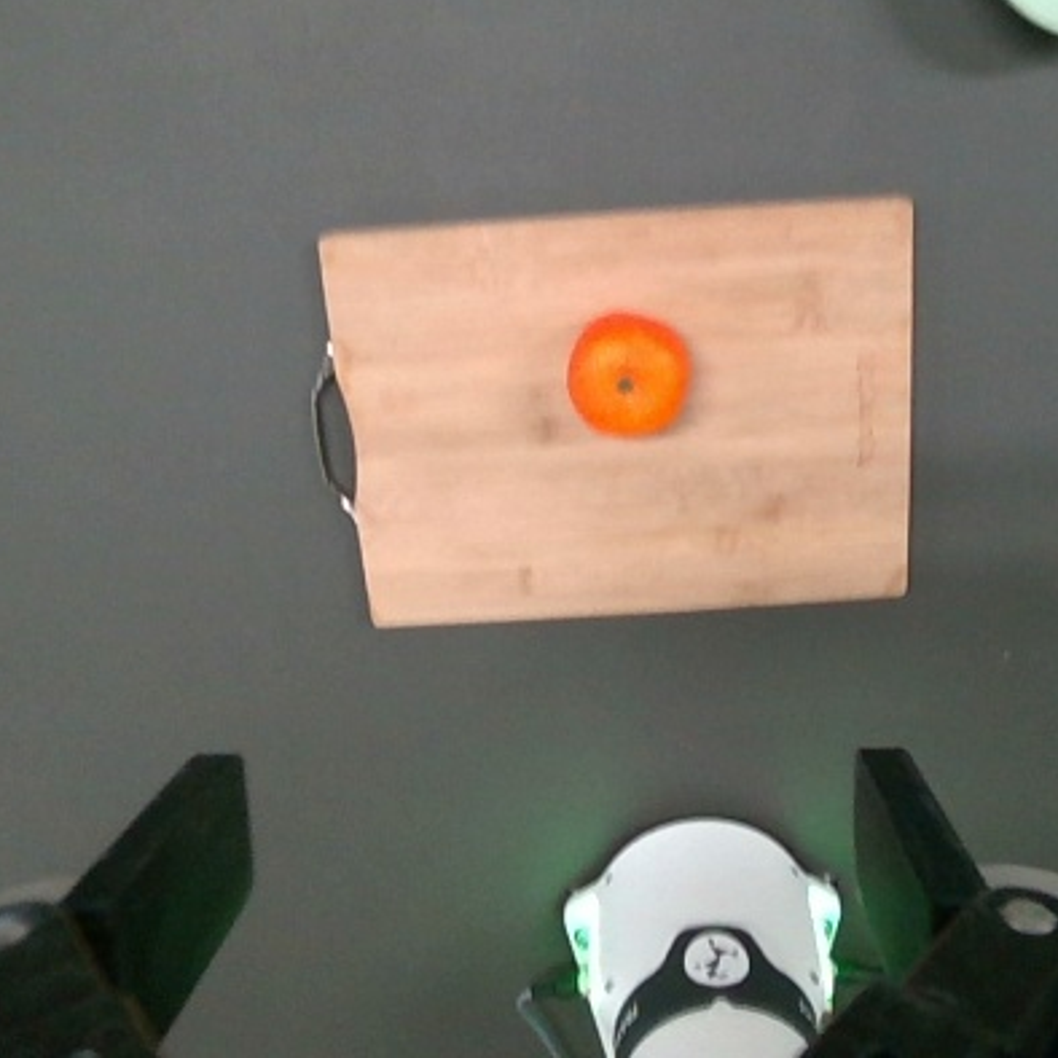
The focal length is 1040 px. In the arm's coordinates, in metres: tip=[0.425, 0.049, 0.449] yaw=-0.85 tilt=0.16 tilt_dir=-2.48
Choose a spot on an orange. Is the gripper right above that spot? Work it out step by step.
Orange: pixel (627, 379)
Going straight down, the gripper lands at: (607, 362)
Error right in the picture ≈ 0.010 m
Error up in the picture ≈ -0.010 m
Picture right, in the arm's axes = (cos(yaw), sin(yaw)) = (cos(-0.85), sin(-0.85)) = (0.660, -0.751)
Picture up, in the arm's axes = (-sin(yaw), cos(yaw)) = (0.751, 0.660)
Move = error right × picture right + error up × picture up = 0.010 × (0.660, -0.751) + (-0.010) × (0.751, 0.660) = (-0.001, -0.014) m
Target = tip + move = (0.425, 0.049) + (-0.001, -0.014) = (0.424, 0.035) m
Distance to move = √((-0.001)² + (-0.014)²) = 0.014 m
Lined up (within 0.02 m)? 0.014 < 0.02, so yes
